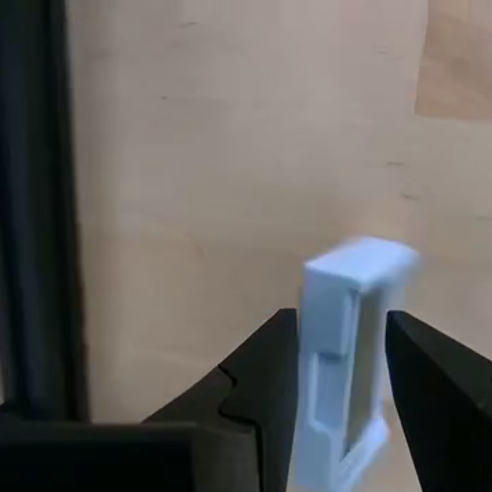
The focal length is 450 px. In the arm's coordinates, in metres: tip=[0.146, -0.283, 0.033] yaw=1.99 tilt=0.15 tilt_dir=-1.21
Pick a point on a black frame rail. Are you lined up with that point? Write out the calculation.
Black frame rail: pixel (21, 207)
Going straight down, the gripper lands at: (339, 330)
Gap right in the picture ≈ -0.098 m
Gap up in the picture ≈ 0.023 m
Picture right, in the arm's axes = (cos(yaw), sin(yaw)) = (cos(1.99), sin(1.99)) = (-0.407, 0.913)
Picture up, in the arm's axes = (-sin(yaw), cos(yaw)) = (-0.913, -0.407)
Move = gap right * picture right + gap up * picture up = -0.098 * (-0.407, 0.913) + 0.023 * (-0.913, -0.407) = (0.019, -0.099) m
New position = tip + move = (0.146, -0.283) + (0.019, -0.099) = (0.165, -0.382) m
Distance to move = sqrt(0.019^2 + (-0.099)^2) = 0.101 m
Lined up (within 0.02 m)? 0.101 >= 0.02, so no
